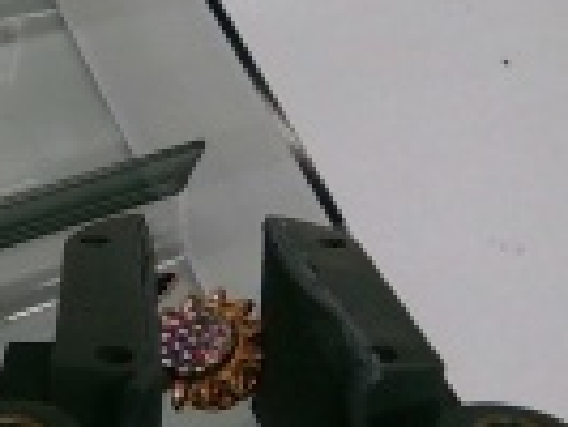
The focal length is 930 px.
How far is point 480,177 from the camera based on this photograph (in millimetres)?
207

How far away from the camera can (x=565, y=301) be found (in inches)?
7.89

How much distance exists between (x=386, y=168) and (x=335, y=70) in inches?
0.96

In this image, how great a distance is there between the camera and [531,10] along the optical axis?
23.6 centimetres

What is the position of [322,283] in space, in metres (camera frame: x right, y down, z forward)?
(0.003, 0.007, 0.094)

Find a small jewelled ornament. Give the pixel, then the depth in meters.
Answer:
(207, 352), 0.104 meters

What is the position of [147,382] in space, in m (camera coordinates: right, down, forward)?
(-0.012, 0.015, 0.079)

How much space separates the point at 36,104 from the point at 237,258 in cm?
5.0

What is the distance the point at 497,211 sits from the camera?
204 mm

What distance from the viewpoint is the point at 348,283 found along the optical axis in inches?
3.70

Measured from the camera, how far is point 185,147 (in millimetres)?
152

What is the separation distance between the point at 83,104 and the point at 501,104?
3.77 inches

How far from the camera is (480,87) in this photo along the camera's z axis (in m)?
0.218

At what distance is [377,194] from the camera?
0.635 ft

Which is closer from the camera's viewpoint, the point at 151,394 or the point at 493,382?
the point at 151,394

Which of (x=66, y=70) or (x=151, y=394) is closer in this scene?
(x=151, y=394)
